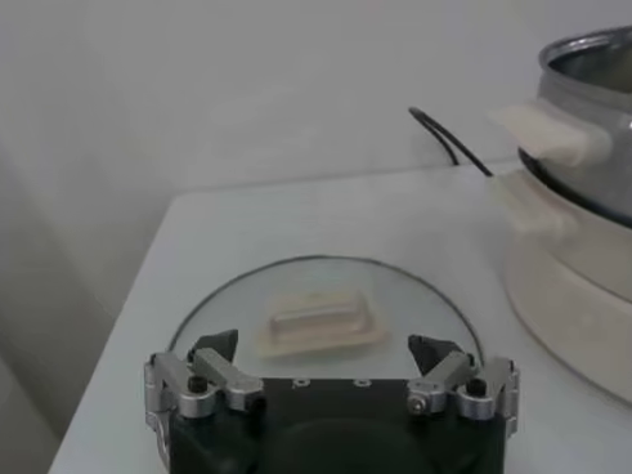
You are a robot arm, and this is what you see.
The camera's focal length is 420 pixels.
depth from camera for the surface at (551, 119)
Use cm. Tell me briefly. Maybe 29.1 cm.
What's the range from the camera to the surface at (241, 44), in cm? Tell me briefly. 55.1 cm or so.
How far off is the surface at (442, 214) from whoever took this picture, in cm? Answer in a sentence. I'd say 55.7 cm.
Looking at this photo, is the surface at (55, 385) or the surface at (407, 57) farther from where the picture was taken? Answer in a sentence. The surface at (55, 385) is deeper.
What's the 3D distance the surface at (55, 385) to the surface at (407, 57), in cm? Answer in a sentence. It comes to 90.5 cm.
